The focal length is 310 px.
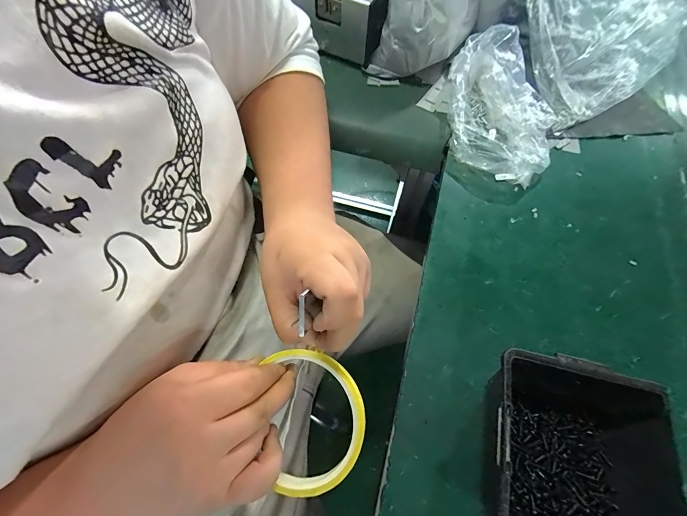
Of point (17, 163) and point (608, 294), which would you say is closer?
point (17, 163)

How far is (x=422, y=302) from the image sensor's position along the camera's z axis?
0.306 meters

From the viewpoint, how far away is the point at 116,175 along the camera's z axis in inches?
6.78

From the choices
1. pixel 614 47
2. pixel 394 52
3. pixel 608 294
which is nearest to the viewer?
pixel 608 294

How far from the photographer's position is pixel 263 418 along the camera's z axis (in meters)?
0.201

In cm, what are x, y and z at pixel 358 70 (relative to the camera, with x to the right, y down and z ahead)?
(2.1, -26.2, 43.8)

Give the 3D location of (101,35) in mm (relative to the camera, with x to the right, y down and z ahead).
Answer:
(-113, -103, 146)

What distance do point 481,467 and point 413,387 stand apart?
0.244 ft

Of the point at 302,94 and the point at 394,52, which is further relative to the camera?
the point at 394,52

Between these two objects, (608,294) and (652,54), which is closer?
(608,294)

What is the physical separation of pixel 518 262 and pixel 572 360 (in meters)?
0.131

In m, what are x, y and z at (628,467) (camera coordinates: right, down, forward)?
(0.211, 0.155, 0.232)

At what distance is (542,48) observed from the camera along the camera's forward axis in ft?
1.406

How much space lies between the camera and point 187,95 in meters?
0.198

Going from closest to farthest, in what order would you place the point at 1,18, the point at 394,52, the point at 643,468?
the point at 1,18, the point at 643,468, the point at 394,52

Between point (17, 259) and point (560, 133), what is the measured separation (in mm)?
531

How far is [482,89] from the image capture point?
0.416 meters

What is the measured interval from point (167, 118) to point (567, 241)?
0.393 m

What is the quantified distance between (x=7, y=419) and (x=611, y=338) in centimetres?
43.5

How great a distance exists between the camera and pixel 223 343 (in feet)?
0.900

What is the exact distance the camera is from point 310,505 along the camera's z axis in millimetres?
394

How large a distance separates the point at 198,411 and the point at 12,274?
0.369 feet

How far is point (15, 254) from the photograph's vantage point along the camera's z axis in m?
0.145
